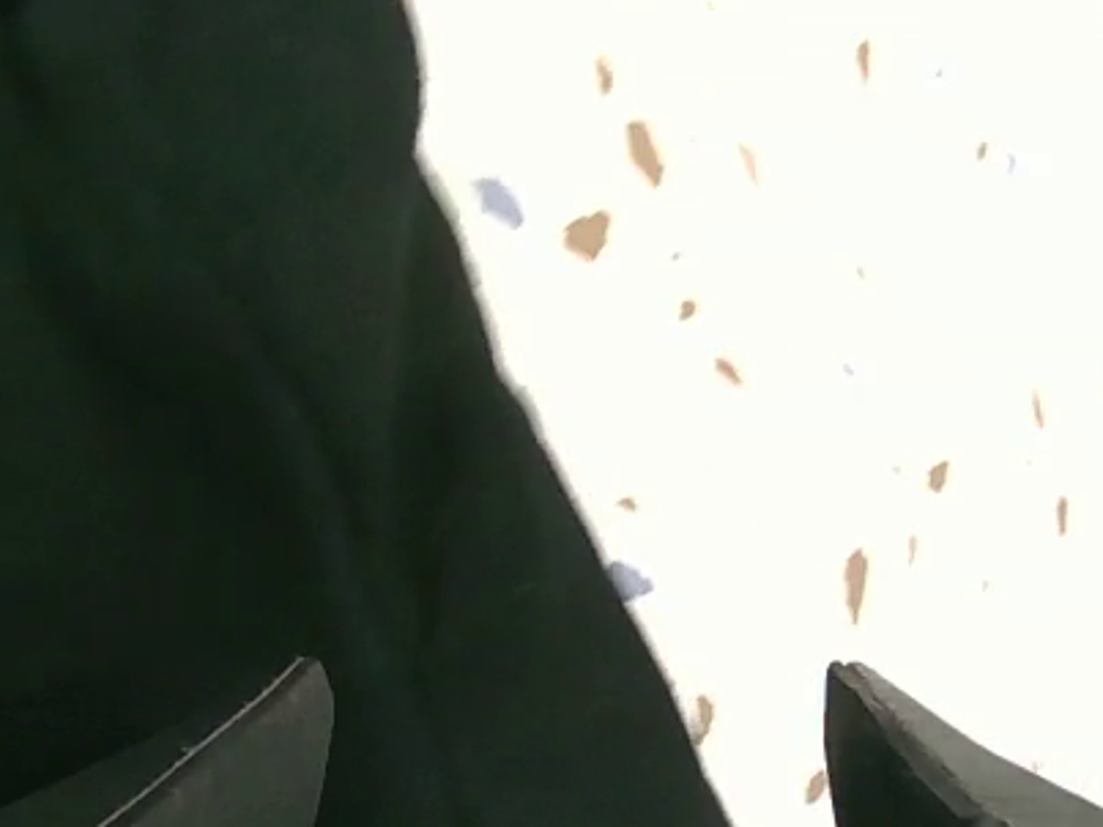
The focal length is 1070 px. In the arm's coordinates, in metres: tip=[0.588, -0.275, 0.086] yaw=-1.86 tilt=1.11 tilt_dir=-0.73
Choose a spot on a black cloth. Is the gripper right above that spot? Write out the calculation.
Black cloth: pixel (130, 412)
Spot straight below the gripper: (373, 662)
Error right in the picture ≈ -0.044 m
Error up in the picture ≈ 0.039 m
Picture right, in the arm's axes = (cos(yaw), sin(yaw)) = (cos(-1.86), sin(-1.86)) = (-0.285, -0.958)
Picture up, in the arm's axes = (-sin(yaw), cos(yaw)) = (0.958, -0.285)
Move = error right · picture right + error up · picture up = -0.044 · (-0.285, -0.958) + 0.039 · (0.958, -0.285) = (0.050, 0.031) m
New position = tip + move = (0.588, -0.275) + (0.050, 0.031) = (0.638, -0.244) m
Length of the move = √(0.050² + 0.031²) = 0.059 m
Lined up (within 0.02 m)? 0.059 ≥ 0.02, so no
